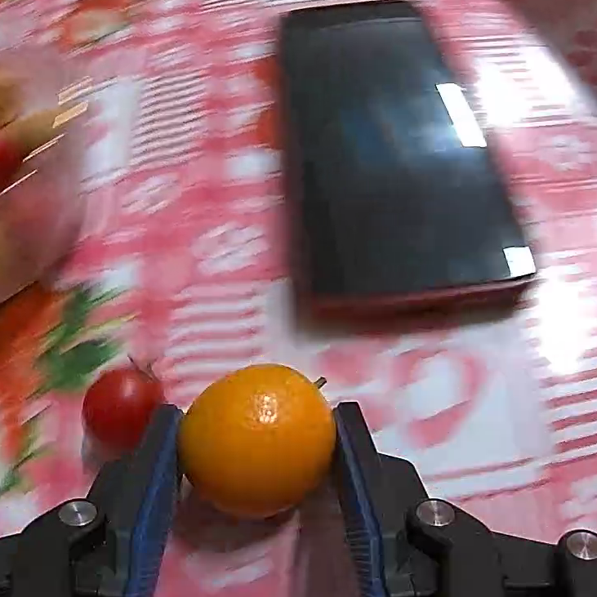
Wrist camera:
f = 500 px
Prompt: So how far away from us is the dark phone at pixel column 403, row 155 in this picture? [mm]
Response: approx. 159 mm

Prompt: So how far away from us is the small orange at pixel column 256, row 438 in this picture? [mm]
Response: approx. 99 mm

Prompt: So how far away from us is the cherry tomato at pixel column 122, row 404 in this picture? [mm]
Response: approx. 123 mm

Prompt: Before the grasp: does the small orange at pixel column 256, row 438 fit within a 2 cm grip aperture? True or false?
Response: false

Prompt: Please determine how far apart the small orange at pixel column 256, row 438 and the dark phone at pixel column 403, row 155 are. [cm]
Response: approx. 10.7 cm

